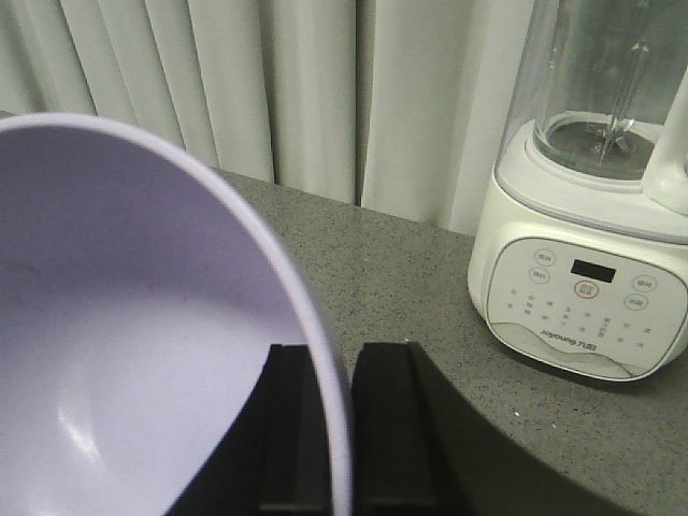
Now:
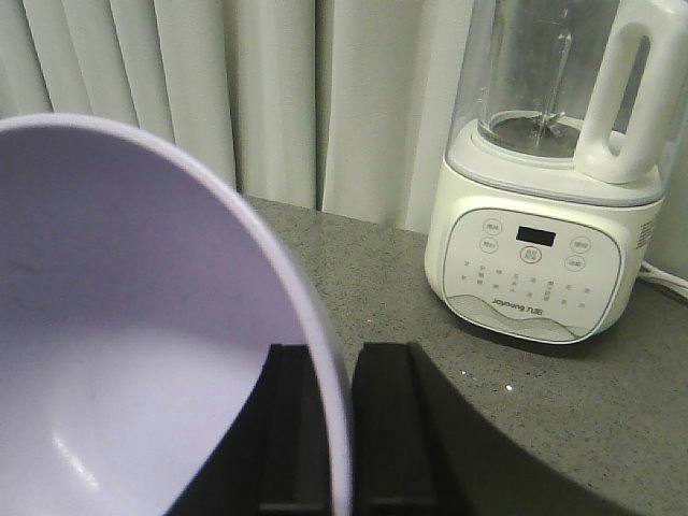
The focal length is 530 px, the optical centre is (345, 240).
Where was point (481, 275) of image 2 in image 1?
[529, 305]
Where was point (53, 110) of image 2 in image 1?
[92, 94]
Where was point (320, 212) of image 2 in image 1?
[360, 208]
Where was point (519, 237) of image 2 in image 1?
[574, 270]
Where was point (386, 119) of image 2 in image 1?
[431, 116]
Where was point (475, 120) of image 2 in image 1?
[531, 126]
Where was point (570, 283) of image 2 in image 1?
[629, 321]
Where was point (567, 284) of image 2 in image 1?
[625, 322]
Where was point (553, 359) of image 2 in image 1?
[604, 394]
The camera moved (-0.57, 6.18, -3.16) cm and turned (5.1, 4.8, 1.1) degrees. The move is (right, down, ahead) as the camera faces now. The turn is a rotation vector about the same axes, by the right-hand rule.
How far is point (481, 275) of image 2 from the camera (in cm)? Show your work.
Same point in image 1: (529, 305)
Lens distortion: small
Corrected for the turn = (529, 305) rotated by (-5.1, -4.8, -1.1) degrees = (484, 348)
Parallax in y = 348 − 275 = 73 px
Pixels from centre = 348 − 240 = 108 px
Depth = (focal length × move down − pixels from centre × move ahead) / parallax = (530 × 6.18 − 108 × (-3.16)) / 73 = (3275.4 − (-341.28)) / 73 = 3616.68 / 73 = 49.5 cm
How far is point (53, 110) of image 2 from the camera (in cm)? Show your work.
Same point in image 1: (92, 94)
Lens distortion: small
Corrected for the turn = (92, 94) rotated by (-5.1, -4.8, -1.1) degrees = (39, 144)
Parallax in y = 144 − 110 = 34 px
Pixels from centre = 144 − 240 = -96 px
Depth = (focal length × move down − pixels from centre × move ahead) / parallax = (530 × 6.18 − (-96) × (-3.16)) / 34 = (3275.4 − 303.36) / 34 = 2972.04 / 34 = 87.4 cm
